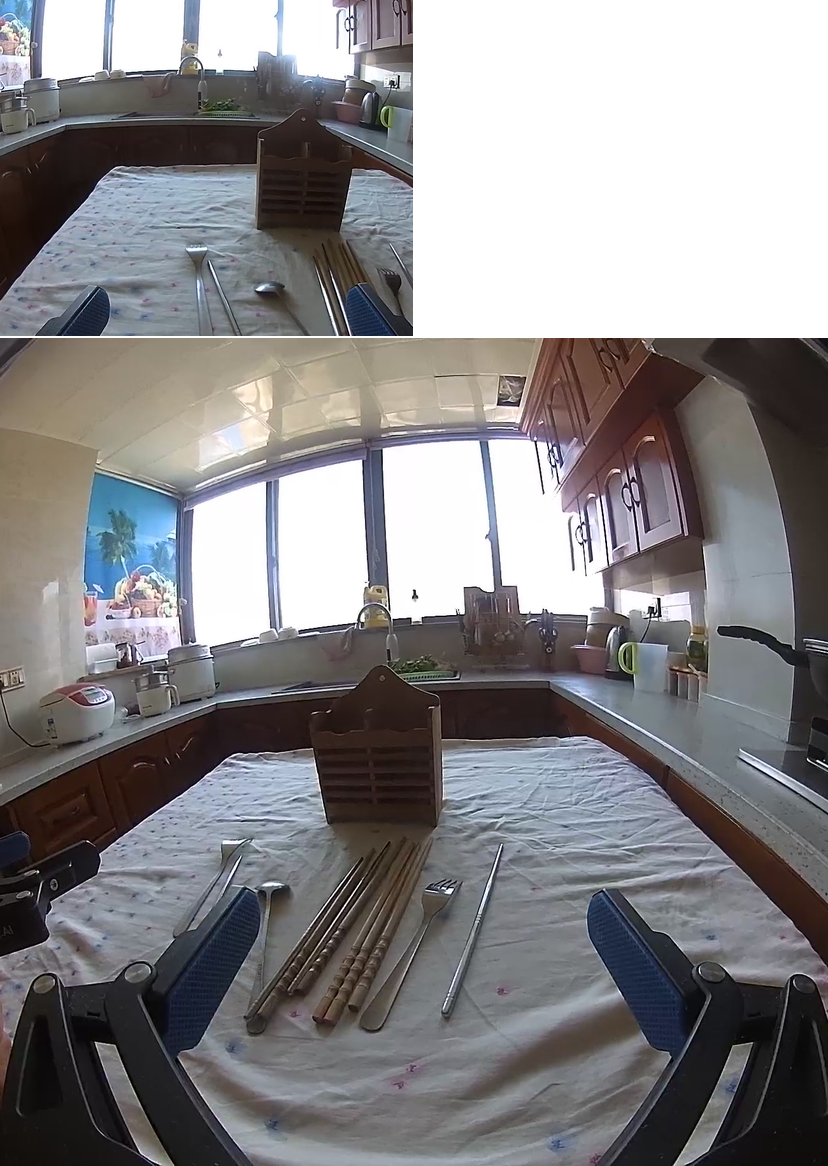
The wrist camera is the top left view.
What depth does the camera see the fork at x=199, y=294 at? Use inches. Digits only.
11.3
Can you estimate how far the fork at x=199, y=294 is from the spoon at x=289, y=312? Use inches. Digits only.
3.9
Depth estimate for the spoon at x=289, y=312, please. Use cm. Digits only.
25.5
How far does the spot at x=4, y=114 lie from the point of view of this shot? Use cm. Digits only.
125.4
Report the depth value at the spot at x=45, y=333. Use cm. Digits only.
6.8
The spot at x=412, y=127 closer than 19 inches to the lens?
No.
